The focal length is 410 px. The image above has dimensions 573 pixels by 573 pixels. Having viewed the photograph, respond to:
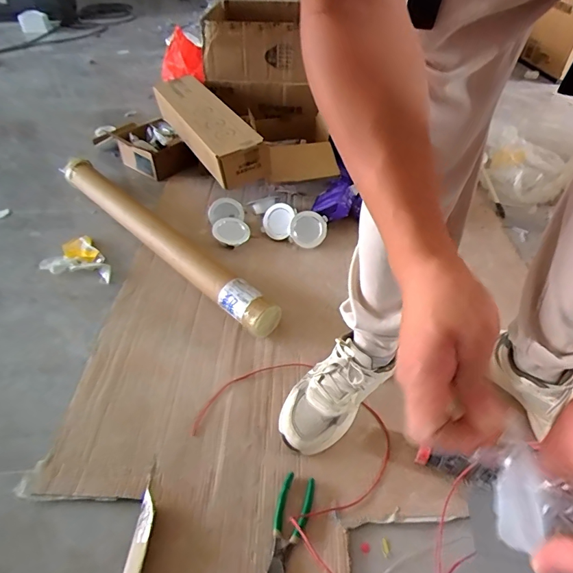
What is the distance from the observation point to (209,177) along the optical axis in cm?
127.0

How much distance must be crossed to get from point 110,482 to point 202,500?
5.76 inches

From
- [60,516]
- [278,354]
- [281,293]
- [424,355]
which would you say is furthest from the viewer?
[281,293]

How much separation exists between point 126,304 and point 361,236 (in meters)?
0.555

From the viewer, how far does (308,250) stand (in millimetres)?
1029

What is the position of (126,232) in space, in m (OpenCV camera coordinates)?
(-0.407, -0.139, 1.055)

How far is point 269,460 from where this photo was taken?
0.664 m

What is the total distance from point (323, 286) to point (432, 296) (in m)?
0.653

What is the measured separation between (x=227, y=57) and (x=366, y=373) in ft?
3.574

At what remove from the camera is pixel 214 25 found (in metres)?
1.288

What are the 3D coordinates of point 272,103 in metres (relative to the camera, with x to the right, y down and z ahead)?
(-0.046, -0.600, 1.356)

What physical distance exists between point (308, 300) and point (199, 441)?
37.4 centimetres

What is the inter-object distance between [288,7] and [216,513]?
1621 millimetres

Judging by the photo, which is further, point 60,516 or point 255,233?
point 255,233

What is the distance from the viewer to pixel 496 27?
380mm

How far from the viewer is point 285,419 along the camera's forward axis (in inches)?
26.57

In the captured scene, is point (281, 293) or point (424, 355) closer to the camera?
point (424, 355)

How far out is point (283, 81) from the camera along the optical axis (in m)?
1.333

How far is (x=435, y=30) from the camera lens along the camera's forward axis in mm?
378

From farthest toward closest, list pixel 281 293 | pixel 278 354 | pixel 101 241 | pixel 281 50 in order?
pixel 281 50 → pixel 101 241 → pixel 281 293 → pixel 278 354

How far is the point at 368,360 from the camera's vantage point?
66.3 cm

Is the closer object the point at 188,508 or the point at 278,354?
the point at 188,508

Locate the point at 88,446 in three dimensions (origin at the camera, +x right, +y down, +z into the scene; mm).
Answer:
(-321, 259, 670)
